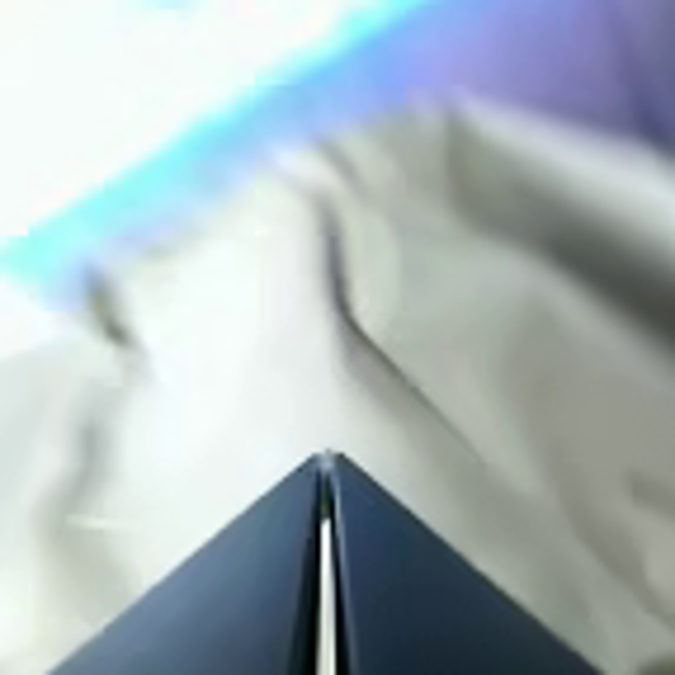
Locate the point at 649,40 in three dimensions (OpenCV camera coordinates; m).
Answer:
(0.108, -0.104, 0.398)

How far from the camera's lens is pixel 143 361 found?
332 millimetres

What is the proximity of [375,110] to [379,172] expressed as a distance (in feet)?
0.064

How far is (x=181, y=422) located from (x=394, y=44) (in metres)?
0.137

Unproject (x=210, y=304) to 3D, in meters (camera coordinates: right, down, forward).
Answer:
(-0.038, -0.010, 0.339)

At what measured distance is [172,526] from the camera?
33.6 cm

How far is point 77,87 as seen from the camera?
32.0cm

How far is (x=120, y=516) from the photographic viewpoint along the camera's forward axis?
0.331 meters

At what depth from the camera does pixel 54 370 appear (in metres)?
0.321

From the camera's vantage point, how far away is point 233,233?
341 mm

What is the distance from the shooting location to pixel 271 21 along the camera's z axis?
1.127ft

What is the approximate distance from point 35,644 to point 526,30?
249mm

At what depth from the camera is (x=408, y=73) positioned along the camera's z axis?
0.363 metres

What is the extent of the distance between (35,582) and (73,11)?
16.3 cm

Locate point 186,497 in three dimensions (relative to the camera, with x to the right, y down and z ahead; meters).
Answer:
(-0.045, 0.048, 0.337)

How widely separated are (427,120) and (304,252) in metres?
0.061

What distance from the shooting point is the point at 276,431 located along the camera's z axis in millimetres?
343

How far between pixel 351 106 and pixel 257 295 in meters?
0.067
